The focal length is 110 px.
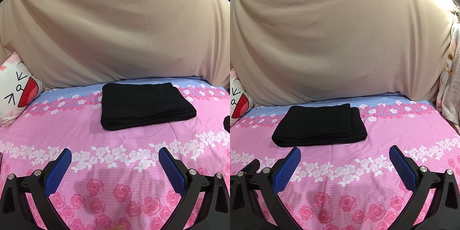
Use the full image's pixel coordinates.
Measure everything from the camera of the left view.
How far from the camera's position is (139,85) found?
15.55 inches

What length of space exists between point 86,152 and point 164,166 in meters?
0.21

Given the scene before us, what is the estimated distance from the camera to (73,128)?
33.2 centimetres

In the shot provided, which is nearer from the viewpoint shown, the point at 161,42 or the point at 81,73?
the point at 161,42

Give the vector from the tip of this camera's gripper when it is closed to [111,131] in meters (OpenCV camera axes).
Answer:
(-0.010, 0.008, 0.174)

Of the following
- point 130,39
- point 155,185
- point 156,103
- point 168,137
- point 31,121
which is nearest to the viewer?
point 155,185

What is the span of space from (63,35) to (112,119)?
0.39m

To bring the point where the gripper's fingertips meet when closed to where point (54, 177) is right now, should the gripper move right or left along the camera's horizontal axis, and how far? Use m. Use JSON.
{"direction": "left", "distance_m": 0.049}

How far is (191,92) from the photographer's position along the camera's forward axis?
418 millimetres

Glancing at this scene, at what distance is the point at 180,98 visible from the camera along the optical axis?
0.32 metres

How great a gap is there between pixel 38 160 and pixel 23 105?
417mm

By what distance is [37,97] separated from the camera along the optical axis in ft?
1.89

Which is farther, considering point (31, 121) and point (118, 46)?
point (31, 121)

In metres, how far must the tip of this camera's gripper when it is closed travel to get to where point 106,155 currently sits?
0.13

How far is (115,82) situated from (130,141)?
0.36m

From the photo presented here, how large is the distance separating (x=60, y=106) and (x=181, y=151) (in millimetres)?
481

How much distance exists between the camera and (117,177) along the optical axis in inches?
7.94

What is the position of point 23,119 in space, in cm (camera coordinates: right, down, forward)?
(-45.9, 1.9, 41.3)

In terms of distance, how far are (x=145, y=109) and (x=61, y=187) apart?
288mm

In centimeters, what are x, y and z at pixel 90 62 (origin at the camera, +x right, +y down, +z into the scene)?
(-10.6, -23.4, 43.9)

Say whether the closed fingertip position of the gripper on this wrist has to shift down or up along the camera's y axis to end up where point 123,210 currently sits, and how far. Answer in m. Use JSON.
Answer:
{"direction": "down", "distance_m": 0.134}

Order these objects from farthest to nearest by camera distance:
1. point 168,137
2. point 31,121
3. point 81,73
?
point 81,73, point 31,121, point 168,137

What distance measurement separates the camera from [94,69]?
0.48 meters

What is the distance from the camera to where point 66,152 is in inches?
3.90

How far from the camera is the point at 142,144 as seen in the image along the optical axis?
0.26 metres

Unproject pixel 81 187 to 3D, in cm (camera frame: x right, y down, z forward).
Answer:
(-7.1, 15.1, 18.7)

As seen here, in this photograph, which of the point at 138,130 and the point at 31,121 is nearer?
the point at 138,130
